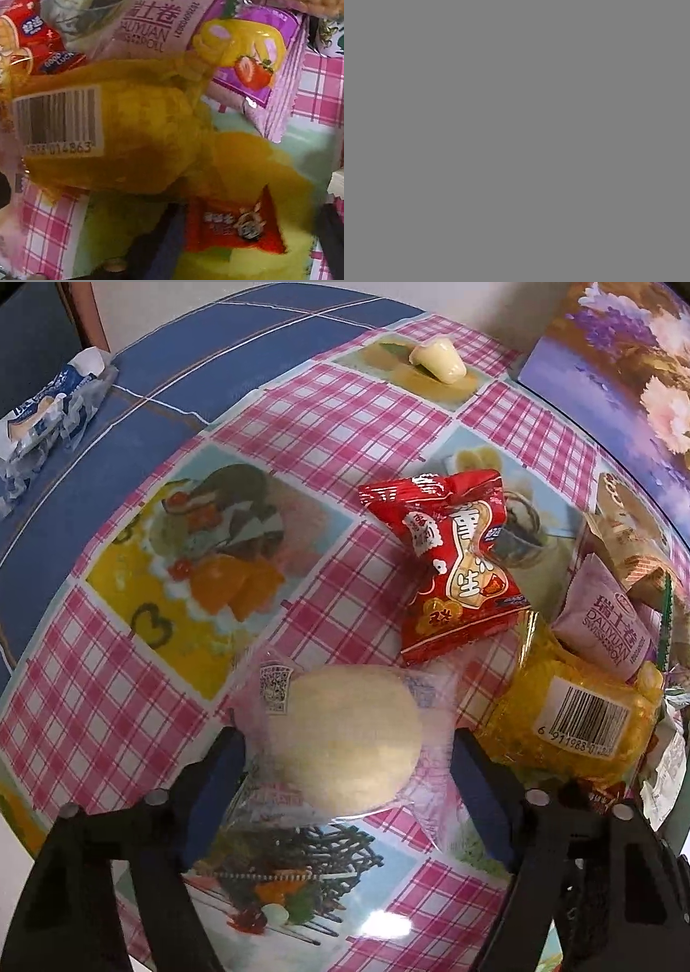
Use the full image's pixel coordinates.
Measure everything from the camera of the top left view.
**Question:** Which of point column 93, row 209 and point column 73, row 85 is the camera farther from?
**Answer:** The farther one is point column 93, row 209.

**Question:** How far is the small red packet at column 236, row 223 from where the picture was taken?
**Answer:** 12.0cm from the camera.

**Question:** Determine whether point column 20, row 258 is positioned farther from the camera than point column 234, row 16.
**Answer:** yes

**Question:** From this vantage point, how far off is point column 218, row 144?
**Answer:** Somewhere near 13.4cm.

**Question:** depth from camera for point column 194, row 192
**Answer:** Close to 12.9cm.

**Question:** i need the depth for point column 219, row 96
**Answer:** Looks like 11.7cm.

